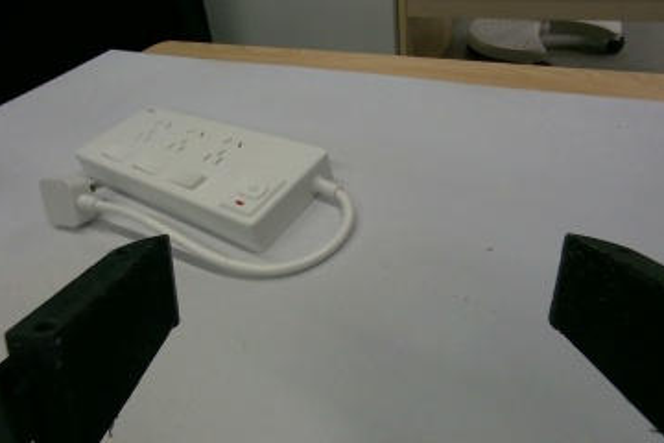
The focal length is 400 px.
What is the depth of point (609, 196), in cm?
24.5
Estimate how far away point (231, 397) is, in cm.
18.8
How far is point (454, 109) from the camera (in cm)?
34.6
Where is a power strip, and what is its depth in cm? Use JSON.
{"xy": [227, 176], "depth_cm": 27.8}
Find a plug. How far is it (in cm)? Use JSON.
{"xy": [61, 189], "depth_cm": 28.6}
